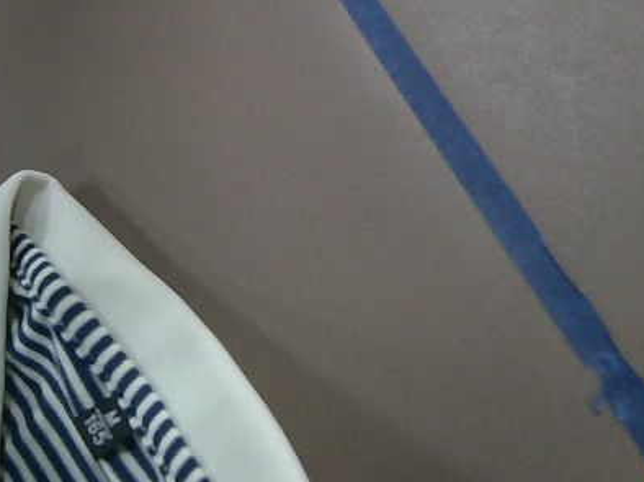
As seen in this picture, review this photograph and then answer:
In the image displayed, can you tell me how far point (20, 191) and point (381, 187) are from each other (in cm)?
10.9

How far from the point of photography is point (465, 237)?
0.687 feet

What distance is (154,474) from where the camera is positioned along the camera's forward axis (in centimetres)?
19.2

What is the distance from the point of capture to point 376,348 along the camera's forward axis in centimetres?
20.6

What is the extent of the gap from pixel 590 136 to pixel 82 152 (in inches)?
6.26

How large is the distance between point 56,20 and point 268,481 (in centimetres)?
19.1

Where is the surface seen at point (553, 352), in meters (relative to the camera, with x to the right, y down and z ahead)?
(0.057, 0.027, 0.195)

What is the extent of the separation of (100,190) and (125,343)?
0.065 metres

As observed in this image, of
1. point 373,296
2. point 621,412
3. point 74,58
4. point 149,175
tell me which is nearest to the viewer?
point 621,412

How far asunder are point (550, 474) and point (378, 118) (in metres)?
0.106

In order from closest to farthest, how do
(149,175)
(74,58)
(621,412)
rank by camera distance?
1. (621,412)
2. (149,175)
3. (74,58)

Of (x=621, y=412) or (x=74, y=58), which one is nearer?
(x=621, y=412)

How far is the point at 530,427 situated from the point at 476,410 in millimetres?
13

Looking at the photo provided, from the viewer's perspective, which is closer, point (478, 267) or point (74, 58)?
point (478, 267)

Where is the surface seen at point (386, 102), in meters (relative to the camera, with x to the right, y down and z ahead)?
(0.019, -0.042, 0.228)

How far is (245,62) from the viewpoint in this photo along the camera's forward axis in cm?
24.6

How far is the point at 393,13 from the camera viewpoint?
0.778 feet

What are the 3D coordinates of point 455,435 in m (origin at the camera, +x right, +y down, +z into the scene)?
(0.033, 0.048, 0.195)

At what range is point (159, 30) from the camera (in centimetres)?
26.0

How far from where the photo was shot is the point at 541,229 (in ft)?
0.673

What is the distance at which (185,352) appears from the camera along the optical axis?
0.643 feet

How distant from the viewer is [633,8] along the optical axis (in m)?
0.218
